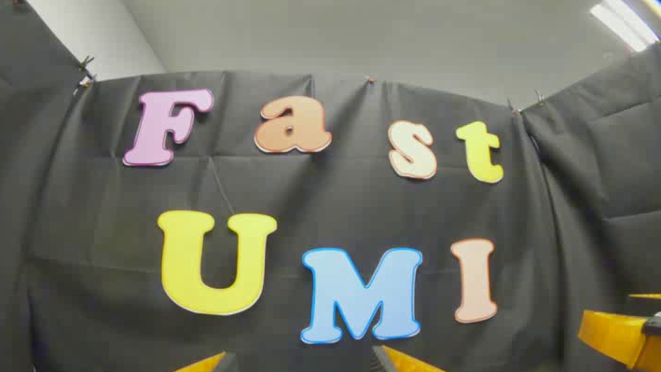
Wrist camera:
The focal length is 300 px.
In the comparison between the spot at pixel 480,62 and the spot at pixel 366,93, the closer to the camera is the spot at pixel 366,93.
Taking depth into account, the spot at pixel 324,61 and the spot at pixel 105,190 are 2.26 m apart.
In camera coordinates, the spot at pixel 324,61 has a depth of 2.48 m.
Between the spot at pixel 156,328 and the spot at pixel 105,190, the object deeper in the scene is the spot at pixel 105,190.
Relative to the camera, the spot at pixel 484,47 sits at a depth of 2.02 m.
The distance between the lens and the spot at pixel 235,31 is 2.20 m.
